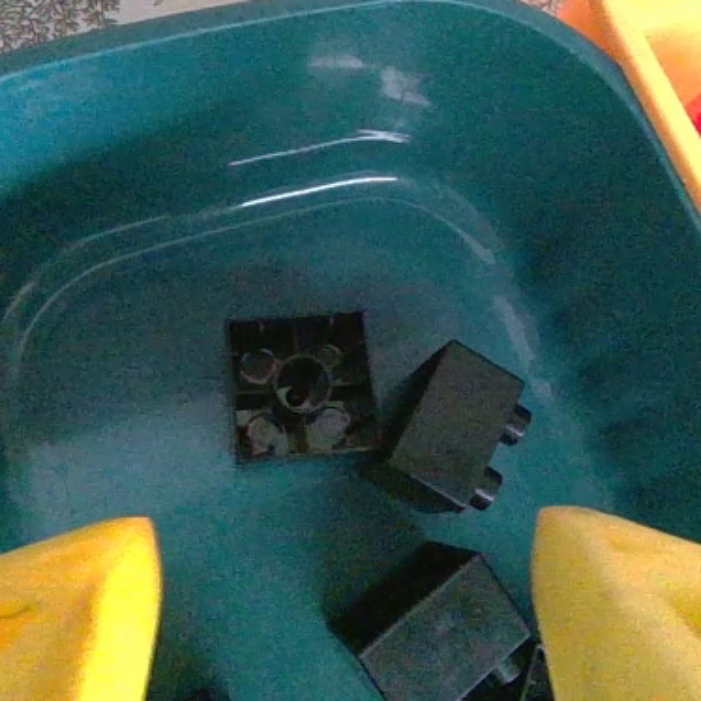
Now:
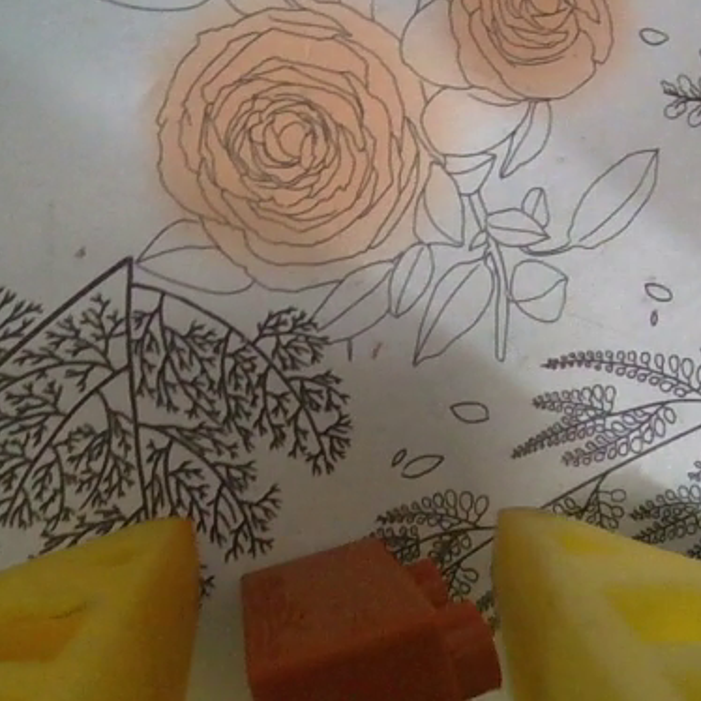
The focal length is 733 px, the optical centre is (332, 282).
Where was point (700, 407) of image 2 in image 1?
out of view
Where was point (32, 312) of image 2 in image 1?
out of view
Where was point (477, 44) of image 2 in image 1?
out of view
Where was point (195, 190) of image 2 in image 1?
out of view
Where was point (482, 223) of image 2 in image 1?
out of view
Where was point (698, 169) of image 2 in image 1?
out of view
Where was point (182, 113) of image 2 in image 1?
out of view
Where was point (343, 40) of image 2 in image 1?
out of view
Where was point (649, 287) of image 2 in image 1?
out of view
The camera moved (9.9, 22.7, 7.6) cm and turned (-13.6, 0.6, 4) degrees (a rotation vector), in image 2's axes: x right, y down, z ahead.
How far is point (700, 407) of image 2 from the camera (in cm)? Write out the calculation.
Match in image 1: out of view, so can't triangulate
Depth by eye ≈ 10.9 cm
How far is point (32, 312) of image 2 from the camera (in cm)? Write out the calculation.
Match in image 1: out of view, so can't triangulate
Depth by eye ≈ 9.7 cm
